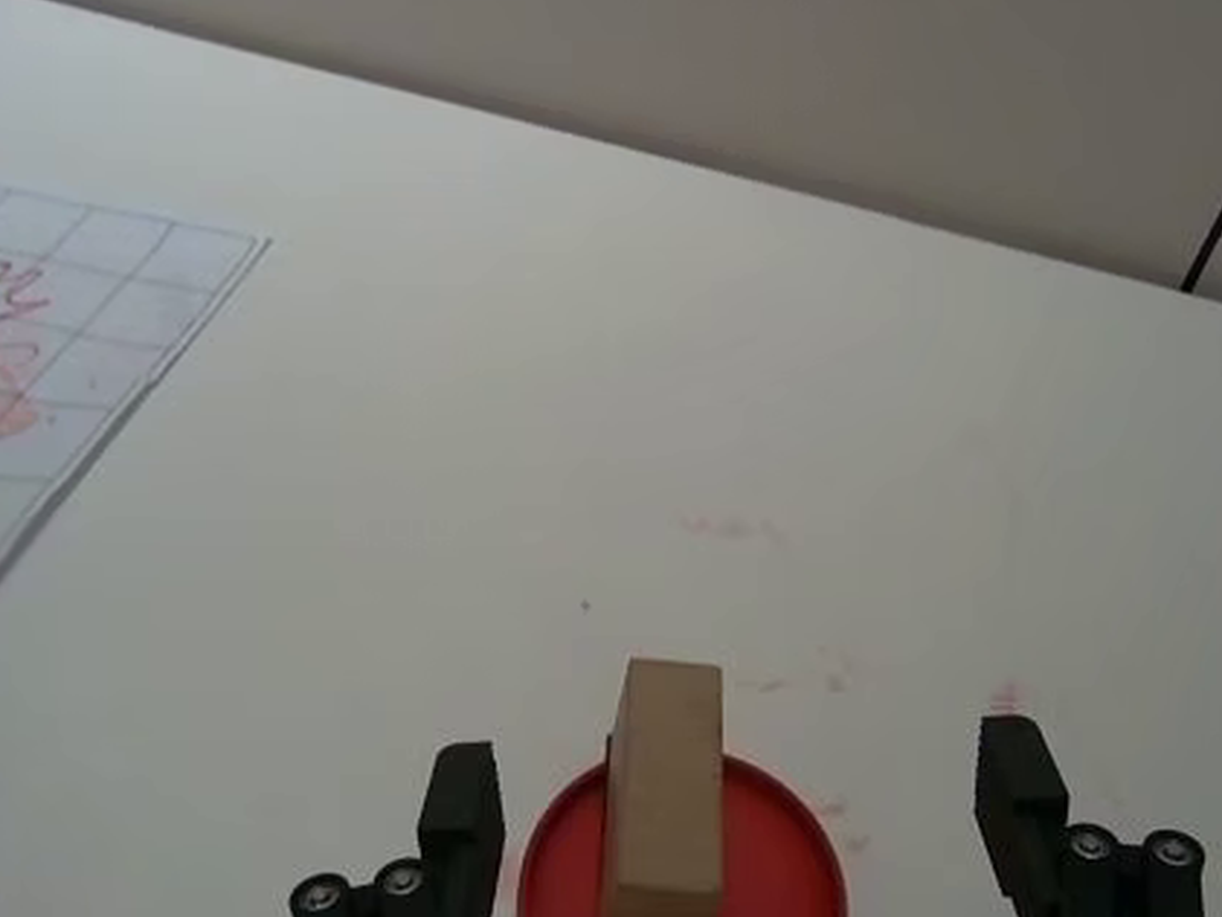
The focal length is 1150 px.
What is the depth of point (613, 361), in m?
0.343
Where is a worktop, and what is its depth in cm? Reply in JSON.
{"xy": [367, 384], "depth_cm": 31.8}
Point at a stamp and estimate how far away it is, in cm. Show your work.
Position in the image: (660, 802)
Opposite edges: (607, 806), (720, 812)
Span in the image = √((720 − 607)² + (812 − 806)²) = 113 px
Physical span ≈ 2.1 cm
Depth = focal length × physical span ÷ span in the image = 1150 × 2.1 ÷ 113 = 21.4 cm
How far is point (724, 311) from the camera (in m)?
0.367
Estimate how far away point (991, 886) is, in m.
0.255
